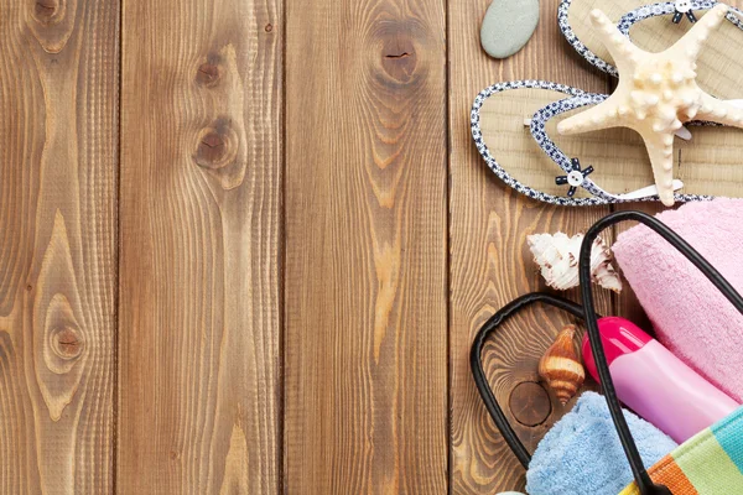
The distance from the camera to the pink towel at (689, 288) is 36.6 inches.
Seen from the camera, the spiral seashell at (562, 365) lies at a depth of 37.8 inches.
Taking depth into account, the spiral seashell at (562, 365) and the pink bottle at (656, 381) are 2.9 inches apart.
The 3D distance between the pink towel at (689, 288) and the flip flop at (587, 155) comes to 5.5 inches.
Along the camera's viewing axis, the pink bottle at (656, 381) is 36.5 inches out.
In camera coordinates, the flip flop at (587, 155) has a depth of 39.1 inches.
